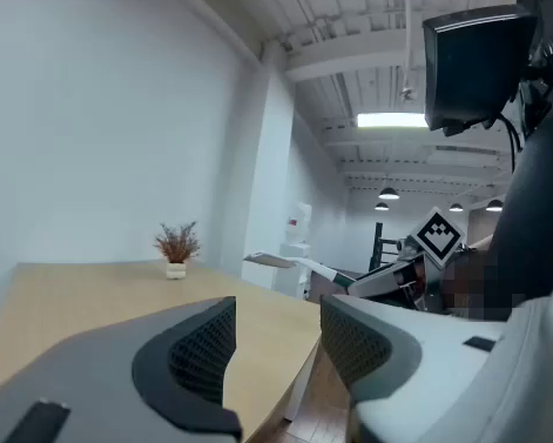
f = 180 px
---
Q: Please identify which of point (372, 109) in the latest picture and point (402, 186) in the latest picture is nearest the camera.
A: Point (372, 109) in the latest picture.
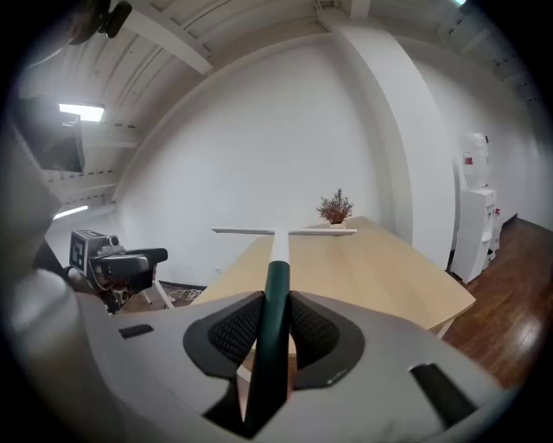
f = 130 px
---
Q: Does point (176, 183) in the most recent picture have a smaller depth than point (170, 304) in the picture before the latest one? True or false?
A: False.
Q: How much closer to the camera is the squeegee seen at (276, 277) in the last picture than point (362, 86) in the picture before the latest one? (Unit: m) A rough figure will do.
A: 2.1 meters.
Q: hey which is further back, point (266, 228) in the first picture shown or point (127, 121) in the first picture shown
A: Point (266, 228) in the first picture shown.
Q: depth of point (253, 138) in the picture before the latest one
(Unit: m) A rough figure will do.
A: 1.5 meters.
